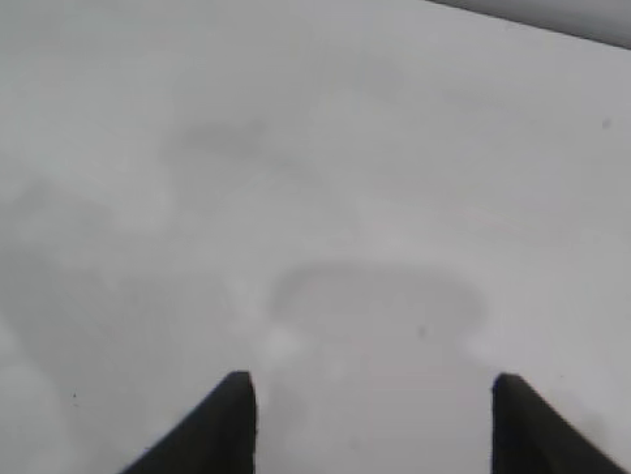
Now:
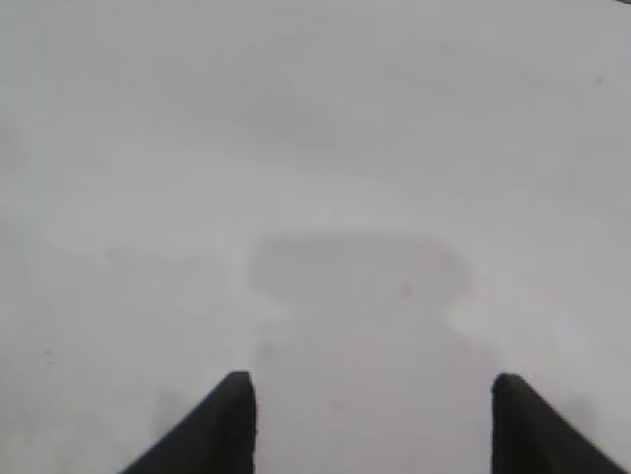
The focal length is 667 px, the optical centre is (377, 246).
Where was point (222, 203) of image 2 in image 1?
[246, 247]
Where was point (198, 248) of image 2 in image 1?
[223, 291]
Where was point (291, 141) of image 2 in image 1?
[313, 187]
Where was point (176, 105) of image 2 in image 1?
[203, 153]
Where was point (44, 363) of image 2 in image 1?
[74, 405]
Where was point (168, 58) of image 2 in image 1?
[196, 109]
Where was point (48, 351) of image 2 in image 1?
[78, 393]
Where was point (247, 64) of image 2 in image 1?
[271, 114]
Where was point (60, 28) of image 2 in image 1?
[94, 82]
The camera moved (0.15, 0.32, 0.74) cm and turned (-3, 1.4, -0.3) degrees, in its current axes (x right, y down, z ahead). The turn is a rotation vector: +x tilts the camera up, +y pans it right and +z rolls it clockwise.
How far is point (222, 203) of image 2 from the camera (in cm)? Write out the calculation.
Match in image 1: (246, 247)
Lens distortion: small
With the camera's turn undone = (246, 247) rotated by (3, -1.4, 0.3) degrees = (229, 211)
Shift in y = 211 − 203 = 8 px, too small to triangulate
Estimated depth ≈ 29.4 cm
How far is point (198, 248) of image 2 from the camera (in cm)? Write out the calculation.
Match in image 1: (223, 291)
Lens distortion: small
With the camera's turn undone = (223, 291) rotated by (3, -1.4, 0.3) degrees = (206, 255)
Shift in x = 206 − 198 = 8 px, too small to triangulate
Estimated depth ≈ 29.0 cm
